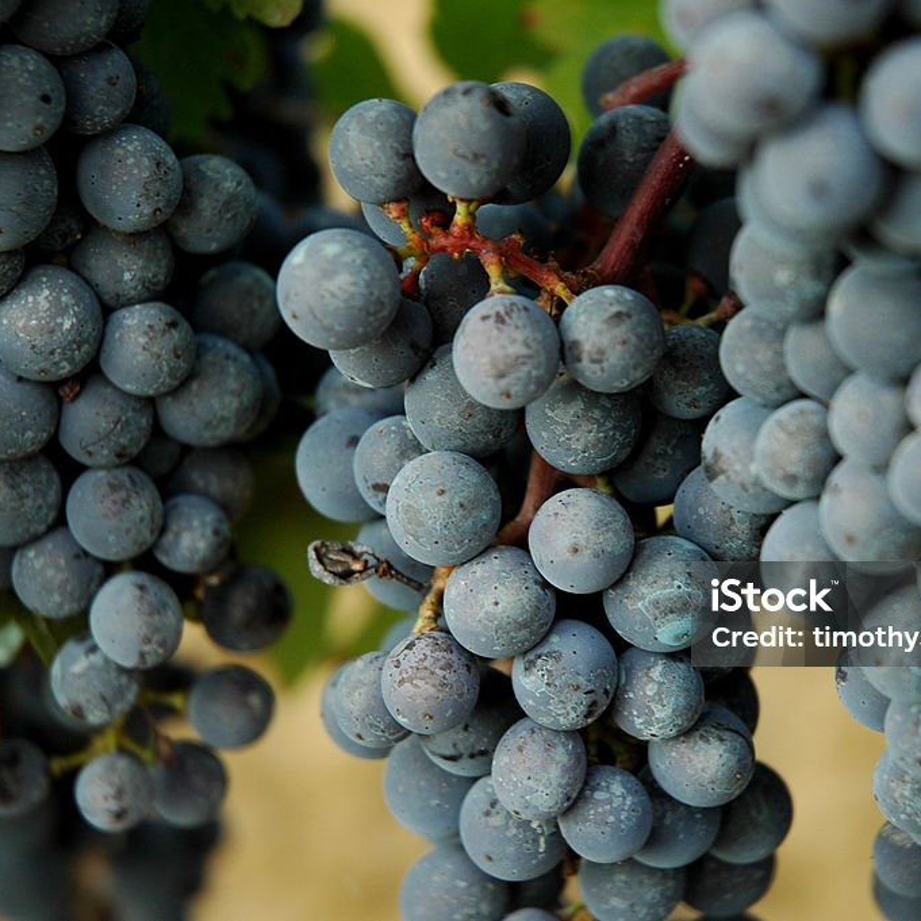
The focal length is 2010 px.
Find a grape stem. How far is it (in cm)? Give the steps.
Pixel: (643, 215)
Endpoints: (603, 283), (679, 138)
Apparent size = √((679 − 603)² + (283 − 138)²) = 164 px
Real size ≈ 2.0 cm
Distance = focal length × real size ÷ apparent size = 2010 × 2.0 ÷ 164 = 24.5 cm
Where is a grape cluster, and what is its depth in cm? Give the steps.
Pixel: (555, 591)
Endpoints: (444, 93), (603, 917)
Apparent size = √((603 − 444)² + (917 − 93)²) = 839 px
Real size ≈ 10.0 cm
Distance = focal length × real size ÷ apparent size = 2010 × 10.0 ÷ 839 = 24.0 cm
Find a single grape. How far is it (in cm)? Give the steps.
Pixel: (817, 176)
Endpoints: (745, 213), (868, 145)
Apparent size = √((868 − 745)² + (213 − 145)²) = 141 px
Real size ≈ 1.3 cm
Distance = focal length × real size ÷ apparent size = 2010 × 1.3 ÷ 141 = 18.5 cm
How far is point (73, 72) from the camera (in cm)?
24.3
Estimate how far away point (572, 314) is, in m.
0.228
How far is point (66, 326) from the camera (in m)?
0.252
